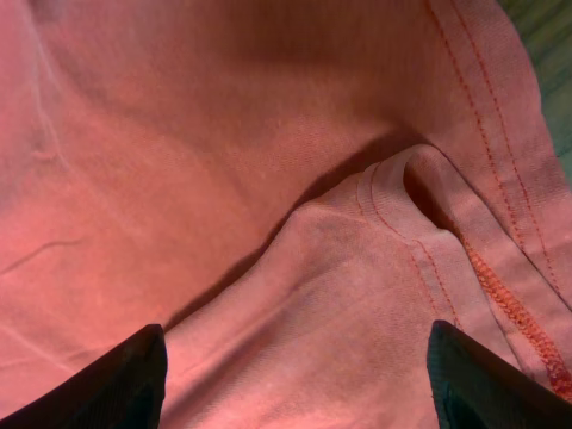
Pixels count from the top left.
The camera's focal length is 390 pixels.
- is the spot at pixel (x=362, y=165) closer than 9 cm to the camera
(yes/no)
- no
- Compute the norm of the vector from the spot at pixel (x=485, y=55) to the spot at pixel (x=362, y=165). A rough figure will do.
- 5 cm
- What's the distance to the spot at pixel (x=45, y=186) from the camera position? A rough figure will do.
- 18 cm
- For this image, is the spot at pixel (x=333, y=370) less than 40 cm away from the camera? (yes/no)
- yes
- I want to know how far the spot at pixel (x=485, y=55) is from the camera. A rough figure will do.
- 11 cm
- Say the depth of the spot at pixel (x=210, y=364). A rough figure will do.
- 20 cm
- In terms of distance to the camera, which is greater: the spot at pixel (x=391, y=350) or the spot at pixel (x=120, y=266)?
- the spot at pixel (x=120, y=266)
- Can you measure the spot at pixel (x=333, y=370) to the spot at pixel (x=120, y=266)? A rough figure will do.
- 11 cm
